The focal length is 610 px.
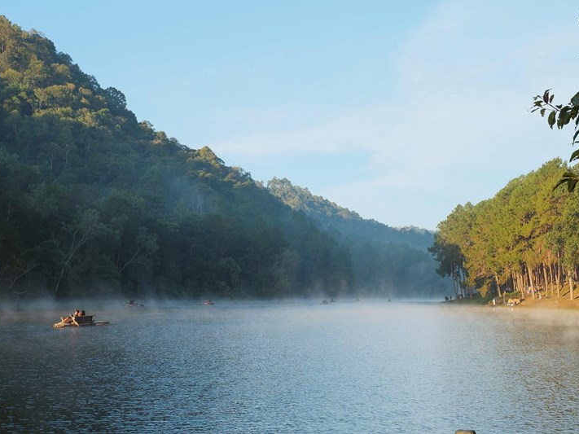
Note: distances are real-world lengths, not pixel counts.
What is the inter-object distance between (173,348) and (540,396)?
27.7 m

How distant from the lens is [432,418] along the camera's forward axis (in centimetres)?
2294

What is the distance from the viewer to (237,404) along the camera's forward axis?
83.5 feet

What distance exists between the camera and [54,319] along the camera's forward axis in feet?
255

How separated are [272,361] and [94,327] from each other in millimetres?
33576

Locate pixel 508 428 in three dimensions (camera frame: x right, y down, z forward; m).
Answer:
(7.53, 7.28, 21.19)

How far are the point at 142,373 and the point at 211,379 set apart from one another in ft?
14.1

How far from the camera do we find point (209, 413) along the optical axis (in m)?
23.6

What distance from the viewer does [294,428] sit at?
21.1 m

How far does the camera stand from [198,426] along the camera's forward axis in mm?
21458

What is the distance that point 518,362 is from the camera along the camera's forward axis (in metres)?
37.6

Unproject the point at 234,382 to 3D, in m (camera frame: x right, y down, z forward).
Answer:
(-2.81, 8.39, 31.09)

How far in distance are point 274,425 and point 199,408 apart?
415 centimetres

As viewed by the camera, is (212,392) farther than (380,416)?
Yes

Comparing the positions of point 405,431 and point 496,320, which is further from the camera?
point 496,320

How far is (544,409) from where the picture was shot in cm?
2391

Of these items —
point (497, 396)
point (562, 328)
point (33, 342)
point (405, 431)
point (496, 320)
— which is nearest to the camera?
point (405, 431)

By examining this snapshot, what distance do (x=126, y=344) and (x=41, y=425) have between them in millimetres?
27835

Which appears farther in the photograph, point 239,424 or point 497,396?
point 497,396

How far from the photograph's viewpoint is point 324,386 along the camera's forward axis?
97.8 ft

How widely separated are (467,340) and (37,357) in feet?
113

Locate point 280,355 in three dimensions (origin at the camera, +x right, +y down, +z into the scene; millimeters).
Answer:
(-627, 9612, 42590)

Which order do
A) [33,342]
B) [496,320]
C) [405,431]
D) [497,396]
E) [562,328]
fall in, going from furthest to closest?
[496,320] > [562,328] > [33,342] > [497,396] > [405,431]
